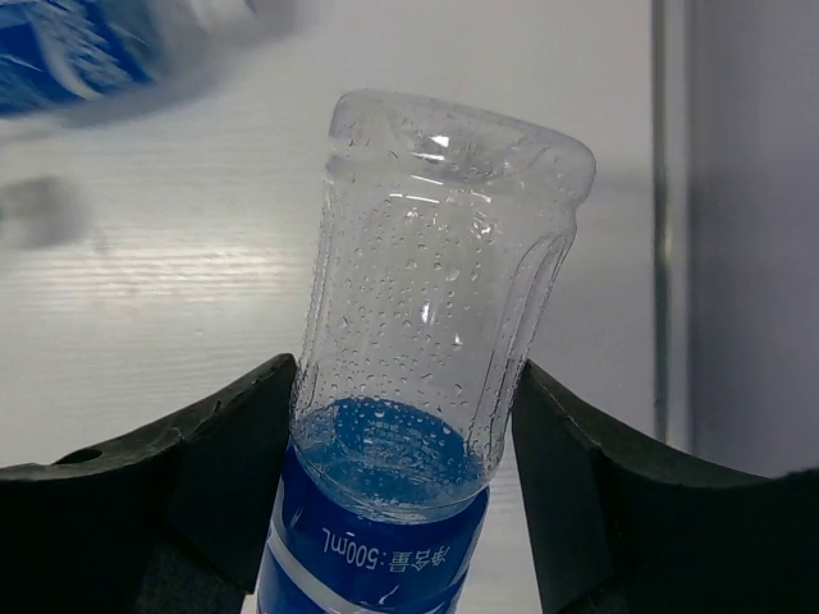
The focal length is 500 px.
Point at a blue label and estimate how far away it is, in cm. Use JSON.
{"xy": [334, 559], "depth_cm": 10.4}
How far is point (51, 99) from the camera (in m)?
0.201
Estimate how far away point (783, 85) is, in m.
0.210
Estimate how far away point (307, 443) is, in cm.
11.4
